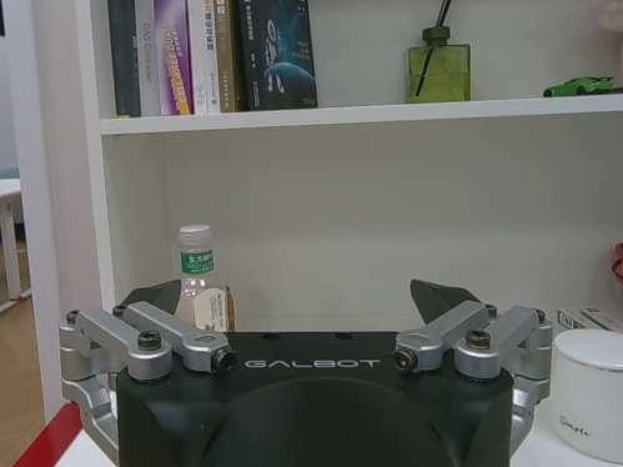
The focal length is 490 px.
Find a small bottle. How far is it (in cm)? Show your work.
Position in the image: (448, 76)
Opposite edges: (408, 64), (470, 64)
Size in pixels = 470 - 408 = 62 px
Actual size ≈ 9.1 cm
Depth = focal length · actual size / size in pixels = 490 · 9.1 / 62 = 71.9 cm
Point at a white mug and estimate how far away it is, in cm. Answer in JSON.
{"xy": [607, 397], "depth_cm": 45.5}
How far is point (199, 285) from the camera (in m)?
0.622
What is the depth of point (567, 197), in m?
0.785
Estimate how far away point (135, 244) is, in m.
0.685
